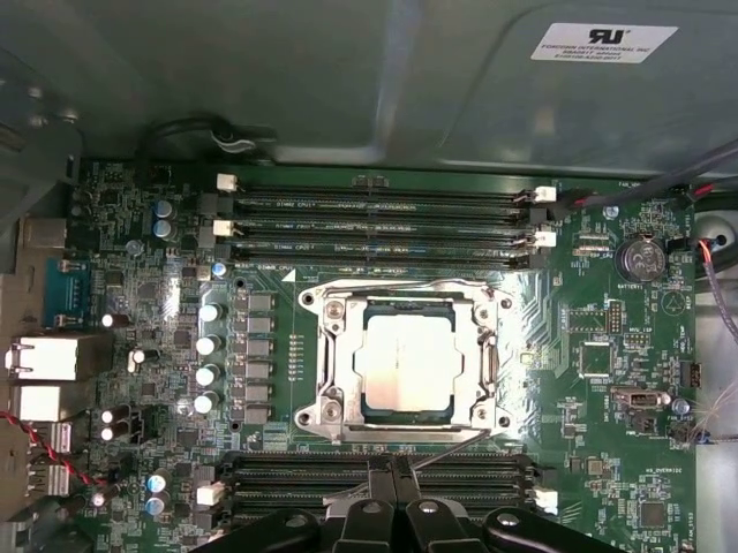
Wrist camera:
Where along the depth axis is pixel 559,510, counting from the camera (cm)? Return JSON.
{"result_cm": 21.4}

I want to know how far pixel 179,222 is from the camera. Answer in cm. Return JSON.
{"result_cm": 21.3}

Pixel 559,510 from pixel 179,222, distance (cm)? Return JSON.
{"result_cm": 22.6}

